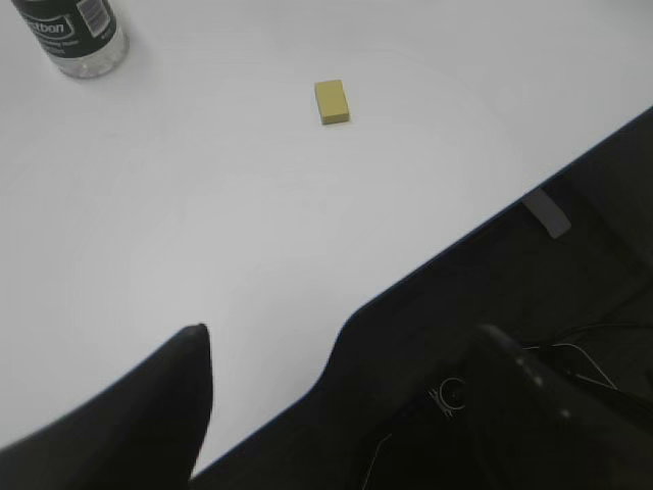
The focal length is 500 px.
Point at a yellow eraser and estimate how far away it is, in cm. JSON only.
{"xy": [330, 92], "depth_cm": 38.0}
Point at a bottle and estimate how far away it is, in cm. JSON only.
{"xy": [80, 35], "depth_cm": 35.7}
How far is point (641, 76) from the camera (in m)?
0.406
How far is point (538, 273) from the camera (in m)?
1.044
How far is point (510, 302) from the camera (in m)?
1.017
